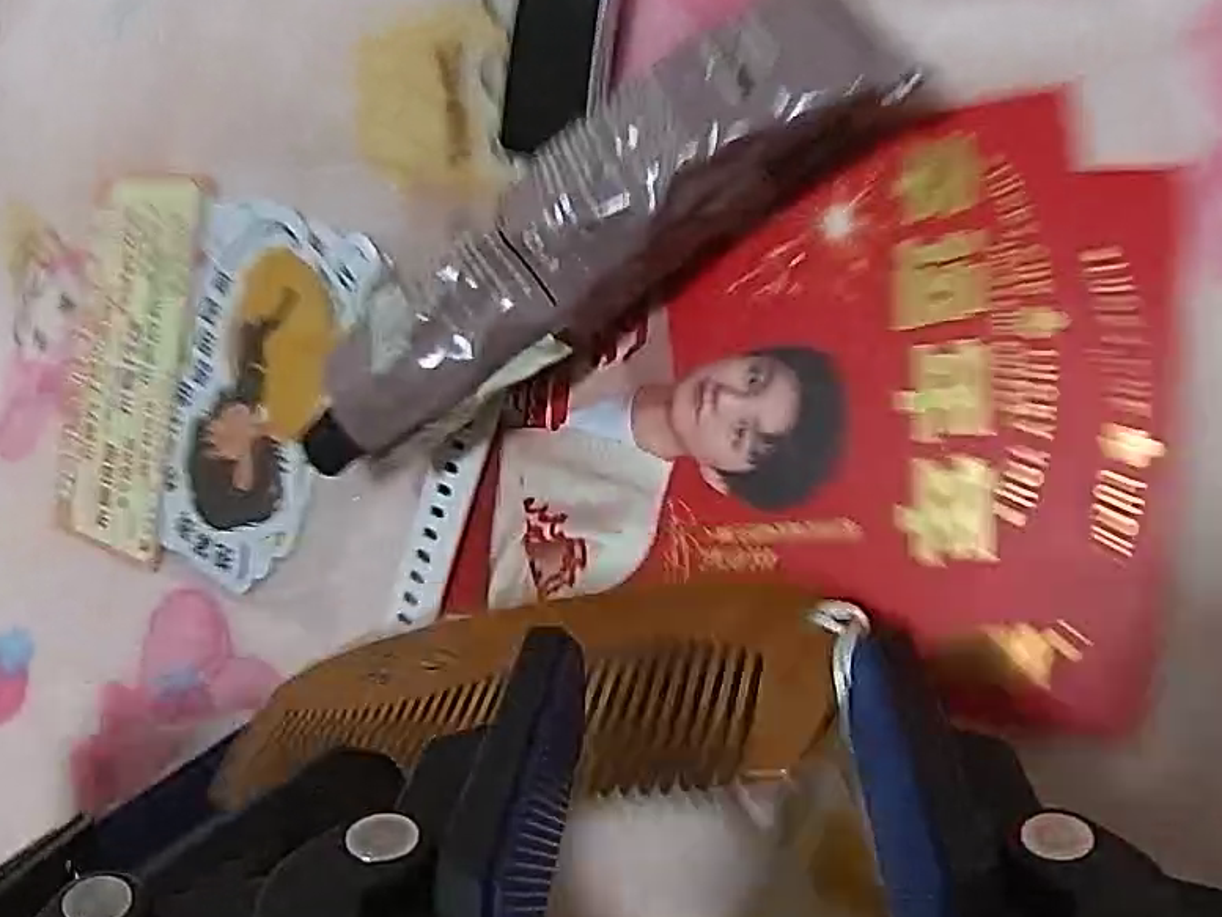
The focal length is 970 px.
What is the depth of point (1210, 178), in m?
0.129
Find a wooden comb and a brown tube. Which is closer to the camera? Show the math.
Wooden comb: at (684, 713), depth ≈ 12.7 cm
Brown tube: at (702, 145), depth ≈ 16.0 cm
Comparison: 12.7 < 16.0
Answer: wooden comb
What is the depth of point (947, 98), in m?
0.156
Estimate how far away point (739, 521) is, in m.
0.161
